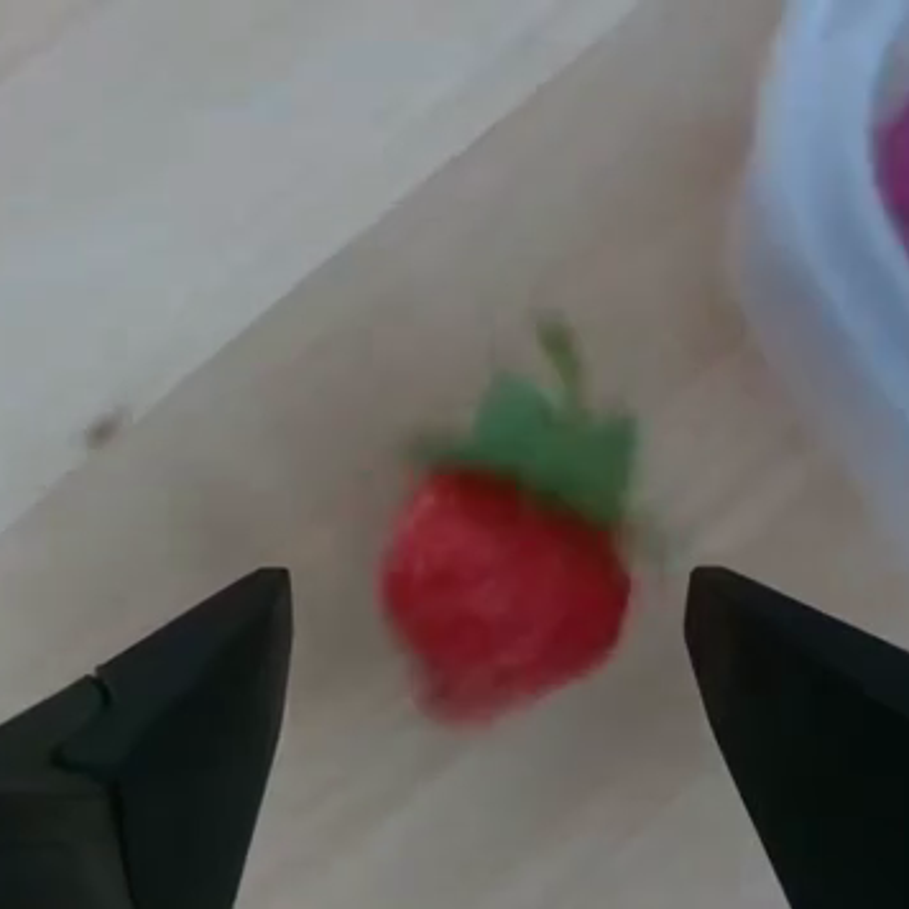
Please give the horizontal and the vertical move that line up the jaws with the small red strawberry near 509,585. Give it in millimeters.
Go 1 millimetre to the right and 9 millimetres up.

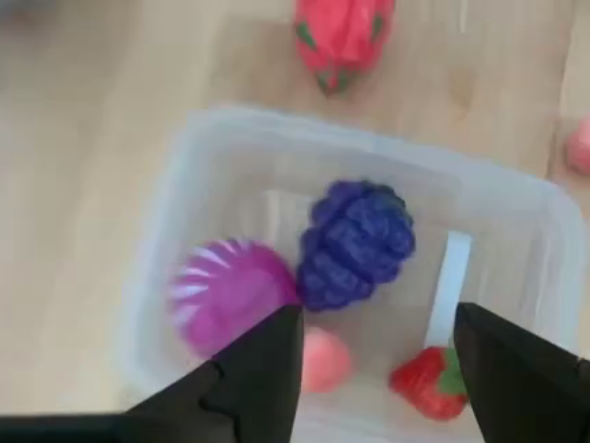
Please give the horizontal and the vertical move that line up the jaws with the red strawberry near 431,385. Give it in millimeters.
Go 28 millimetres to the right and 64 millimetres down.

